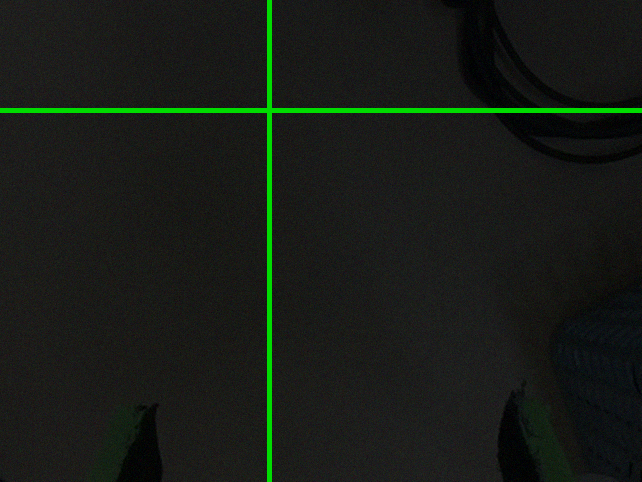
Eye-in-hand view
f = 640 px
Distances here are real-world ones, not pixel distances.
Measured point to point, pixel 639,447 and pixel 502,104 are 7.3 inches apart.
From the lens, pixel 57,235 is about 12.8 inches away.
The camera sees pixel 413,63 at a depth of 13.1 inches.
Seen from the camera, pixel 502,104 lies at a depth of 12.7 inches.
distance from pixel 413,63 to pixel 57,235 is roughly 8.3 inches
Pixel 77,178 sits 12.9 inches from the camera.
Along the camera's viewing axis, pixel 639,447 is 8.8 inches out.
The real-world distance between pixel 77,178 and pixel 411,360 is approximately 7.9 inches.
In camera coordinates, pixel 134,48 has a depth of 13.0 inches.
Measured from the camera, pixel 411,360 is 12.9 inches away.
